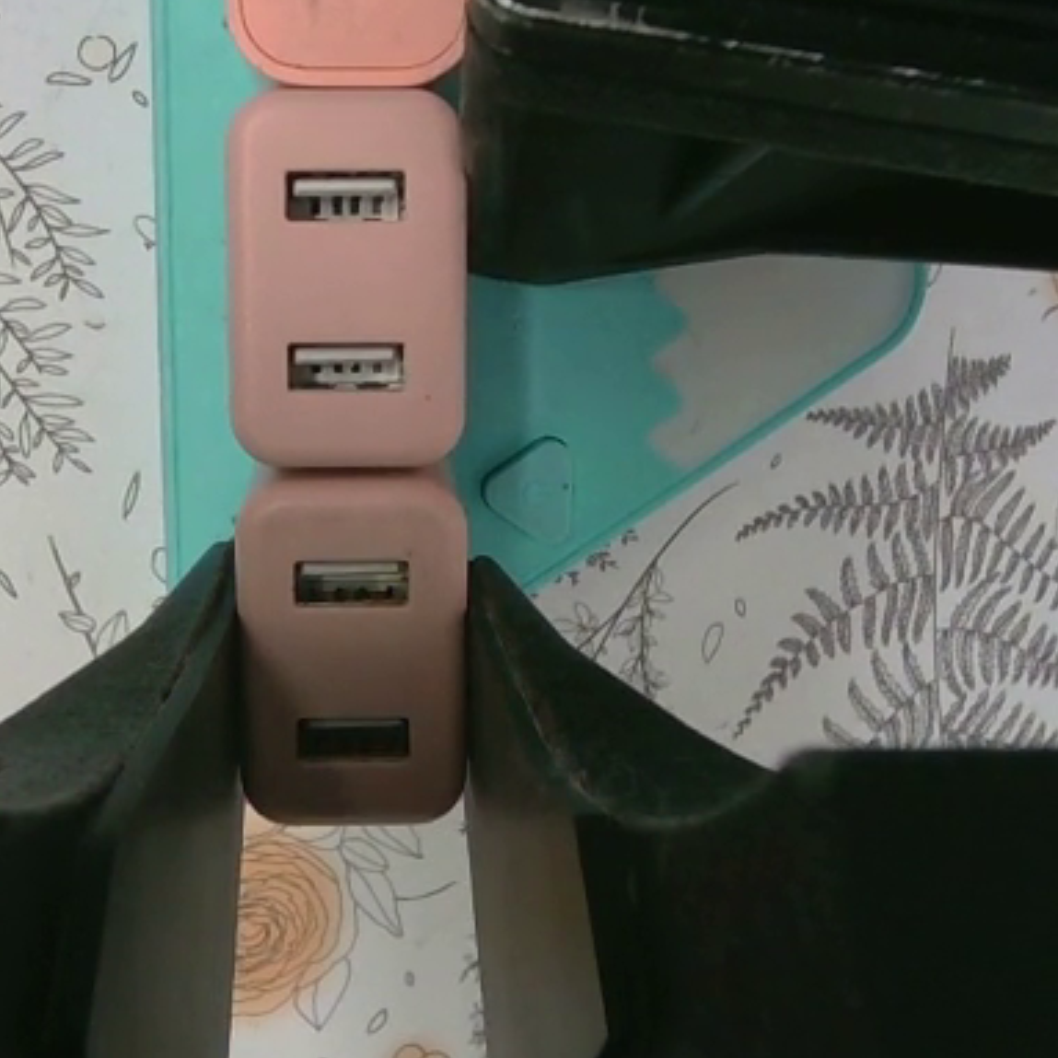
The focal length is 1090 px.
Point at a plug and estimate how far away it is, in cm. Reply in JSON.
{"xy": [352, 556], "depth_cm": 11.8}
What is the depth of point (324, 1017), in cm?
21.9
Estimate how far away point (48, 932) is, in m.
0.054
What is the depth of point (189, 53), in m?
0.157
